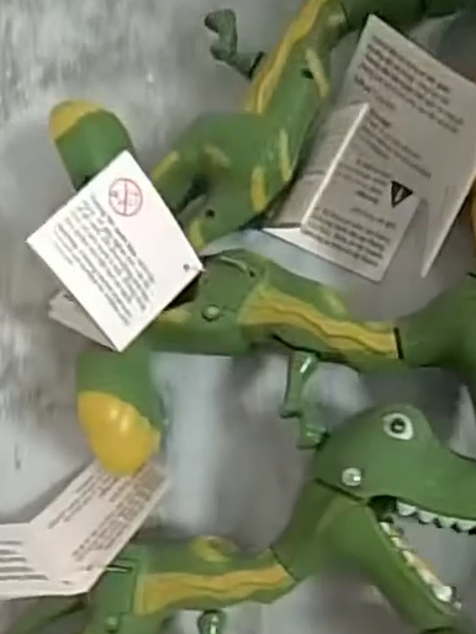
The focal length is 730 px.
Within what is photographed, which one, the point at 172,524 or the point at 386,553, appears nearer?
the point at 386,553

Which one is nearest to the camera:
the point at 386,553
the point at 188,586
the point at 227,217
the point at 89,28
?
the point at 386,553

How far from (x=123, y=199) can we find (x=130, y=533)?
11.7cm

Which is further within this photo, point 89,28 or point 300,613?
point 89,28

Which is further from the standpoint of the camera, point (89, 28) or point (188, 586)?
point (89, 28)

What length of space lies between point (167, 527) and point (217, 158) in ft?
0.463

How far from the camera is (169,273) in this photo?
0.881ft

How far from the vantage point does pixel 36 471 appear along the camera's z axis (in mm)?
303

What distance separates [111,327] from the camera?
258mm

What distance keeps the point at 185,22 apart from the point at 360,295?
13.9 centimetres

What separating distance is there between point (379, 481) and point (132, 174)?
129 mm

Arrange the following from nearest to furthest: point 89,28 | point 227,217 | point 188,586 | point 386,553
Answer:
point 386,553
point 188,586
point 227,217
point 89,28

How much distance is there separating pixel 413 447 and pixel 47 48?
0.779 feet

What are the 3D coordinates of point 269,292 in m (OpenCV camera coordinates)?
(0.012, -0.008, 0.265)

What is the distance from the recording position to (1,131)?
340mm

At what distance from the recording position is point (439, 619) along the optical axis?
215 mm

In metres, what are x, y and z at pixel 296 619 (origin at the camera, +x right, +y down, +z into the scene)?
(0.023, 0.117, 0.266)

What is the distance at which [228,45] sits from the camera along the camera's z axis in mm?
300

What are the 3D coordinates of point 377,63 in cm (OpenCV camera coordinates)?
(5.1, -8.8, 27.5)

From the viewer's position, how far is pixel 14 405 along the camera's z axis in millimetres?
311

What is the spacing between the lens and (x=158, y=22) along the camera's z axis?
0.334 meters

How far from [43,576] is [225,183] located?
15.4 cm

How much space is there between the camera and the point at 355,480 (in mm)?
221
